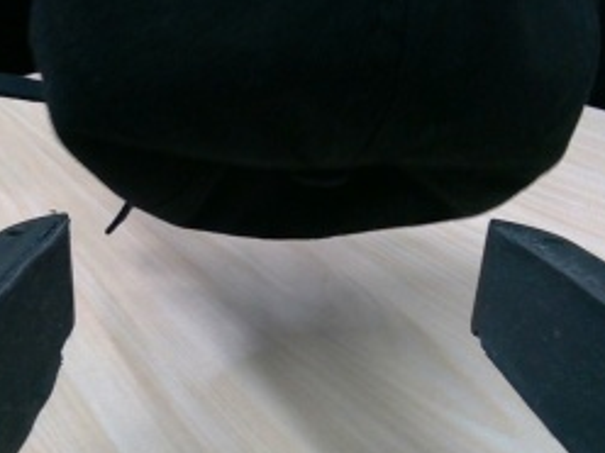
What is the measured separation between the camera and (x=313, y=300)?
0.295 meters

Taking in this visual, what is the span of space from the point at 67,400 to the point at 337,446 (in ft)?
0.402

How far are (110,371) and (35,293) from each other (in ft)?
0.639

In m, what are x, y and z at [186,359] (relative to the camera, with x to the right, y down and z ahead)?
(-0.057, 0.066, 0.258)

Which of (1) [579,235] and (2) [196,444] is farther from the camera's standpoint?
(1) [579,235]

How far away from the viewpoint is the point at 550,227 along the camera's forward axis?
1.180 ft

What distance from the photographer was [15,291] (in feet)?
0.219

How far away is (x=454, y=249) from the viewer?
13.28 inches

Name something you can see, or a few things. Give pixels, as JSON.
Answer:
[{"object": "black cap", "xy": [315, 59]}]

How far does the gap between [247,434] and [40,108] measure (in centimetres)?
41.6

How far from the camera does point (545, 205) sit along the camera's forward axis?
1.248 feet

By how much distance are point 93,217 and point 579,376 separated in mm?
327

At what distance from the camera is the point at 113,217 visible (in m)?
0.351

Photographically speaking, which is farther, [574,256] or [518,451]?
[518,451]

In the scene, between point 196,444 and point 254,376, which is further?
point 254,376

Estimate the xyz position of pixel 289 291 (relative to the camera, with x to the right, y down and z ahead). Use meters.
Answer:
(-0.009, 0.036, 0.302)

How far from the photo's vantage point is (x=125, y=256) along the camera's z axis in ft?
1.045

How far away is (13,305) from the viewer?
0.066 metres
